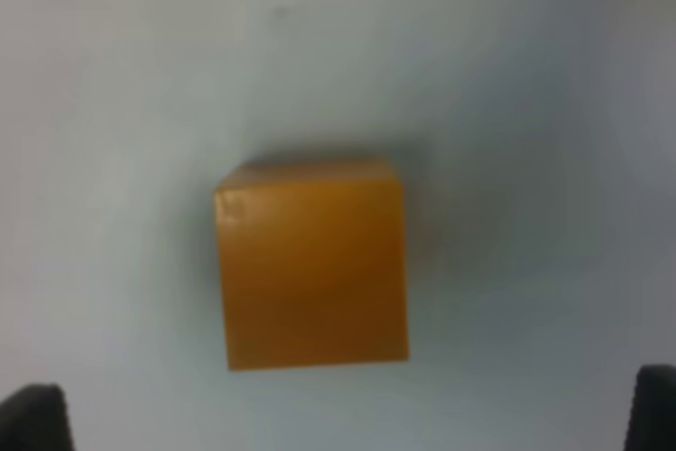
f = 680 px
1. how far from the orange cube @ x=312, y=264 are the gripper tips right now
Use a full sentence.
The Euclidean distance from the gripper fingertips to the orange cube @ x=312, y=264 is 33 millimeters.
